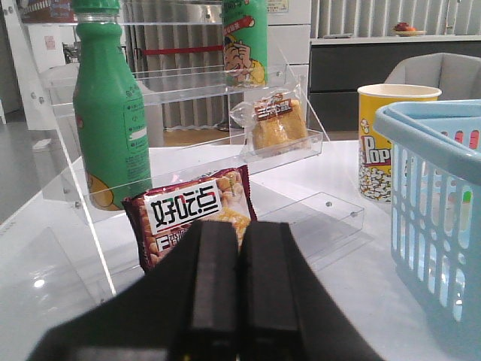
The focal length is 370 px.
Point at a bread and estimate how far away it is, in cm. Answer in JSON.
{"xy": [276, 120], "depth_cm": 50.3}
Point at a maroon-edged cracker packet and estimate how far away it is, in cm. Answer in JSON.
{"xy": [192, 214], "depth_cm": 36.8}
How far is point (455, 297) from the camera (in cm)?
31.7
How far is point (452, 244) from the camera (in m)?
0.309
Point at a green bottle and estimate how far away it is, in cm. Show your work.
Pixel: (113, 113)
Edge pixels: (74, 108), (143, 98)
Size in pixels = √((143 − 74)² + (108 − 98)²) = 70 px
Physical size ≈ 6.4 cm
Distance from the camera = focal length × physical size / size in pixels = 370 × 6.4 / 70 = 33.8 cm
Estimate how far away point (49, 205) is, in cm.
62.8
